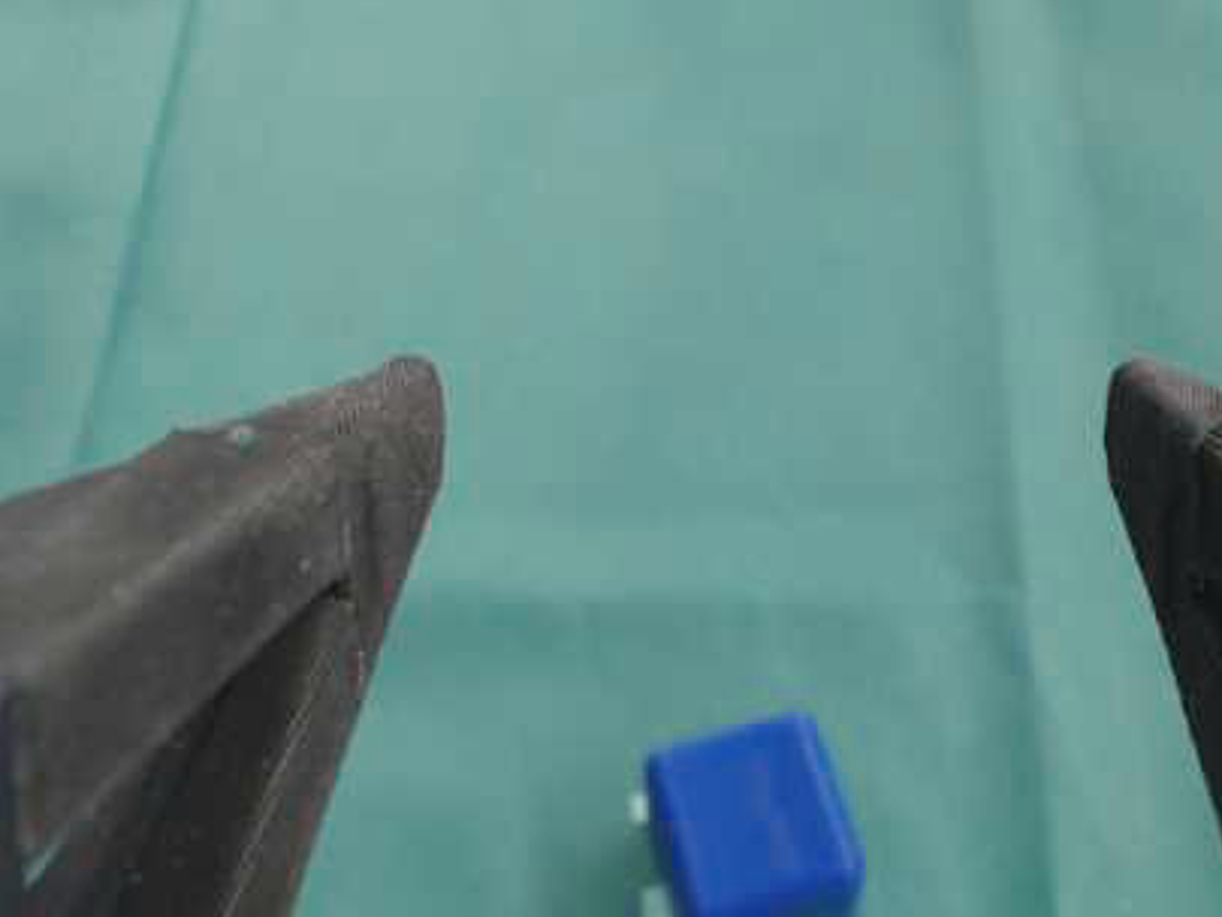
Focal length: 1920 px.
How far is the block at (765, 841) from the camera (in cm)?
40.0
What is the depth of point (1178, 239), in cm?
54.1
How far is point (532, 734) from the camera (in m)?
0.446
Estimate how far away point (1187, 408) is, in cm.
14.4
